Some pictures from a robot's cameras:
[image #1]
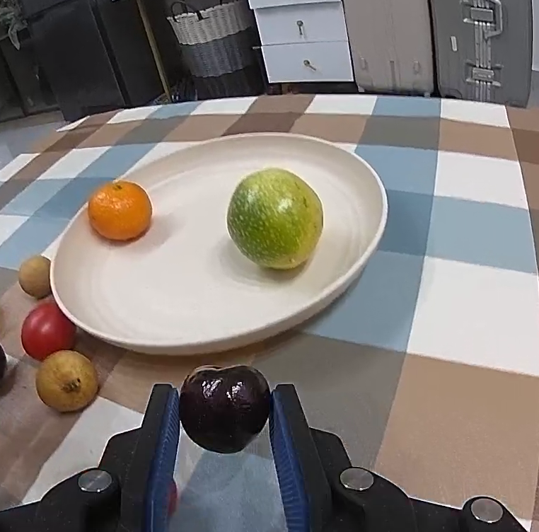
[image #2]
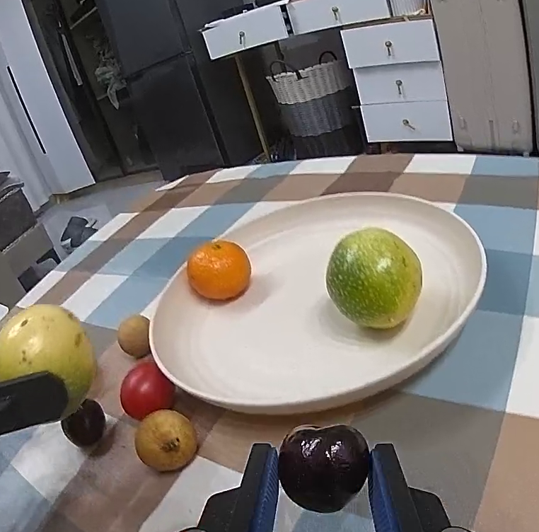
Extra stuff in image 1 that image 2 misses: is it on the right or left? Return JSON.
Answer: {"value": "right"}
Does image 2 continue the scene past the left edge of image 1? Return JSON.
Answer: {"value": "yes"}
